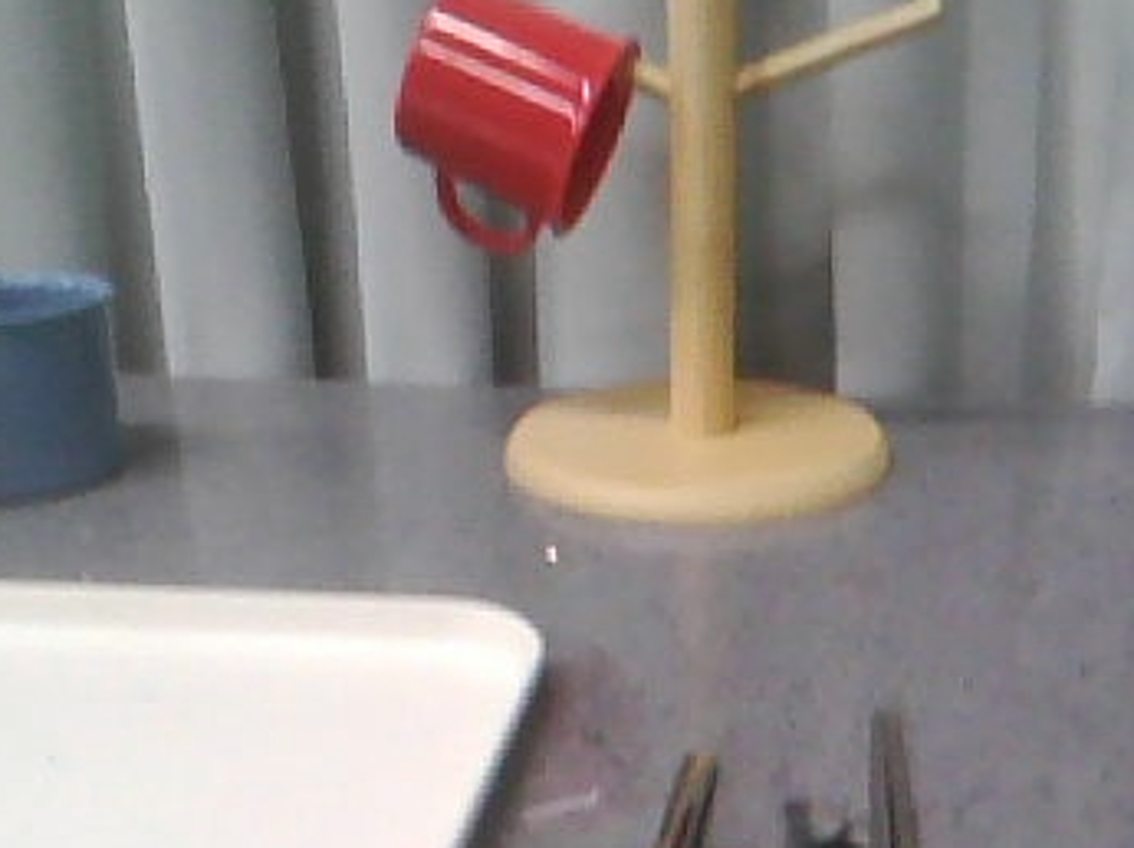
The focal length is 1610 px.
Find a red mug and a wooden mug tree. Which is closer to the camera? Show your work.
Red mug: pixel (517, 93), depth ≈ 55.6 cm
Wooden mug tree: pixel (698, 442), depth ≈ 62.1 cm
Comparison: 55.6 < 62.1
Closer: red mug
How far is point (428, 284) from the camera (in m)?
0.713
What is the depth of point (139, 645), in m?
0.467
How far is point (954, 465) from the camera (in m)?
0.637
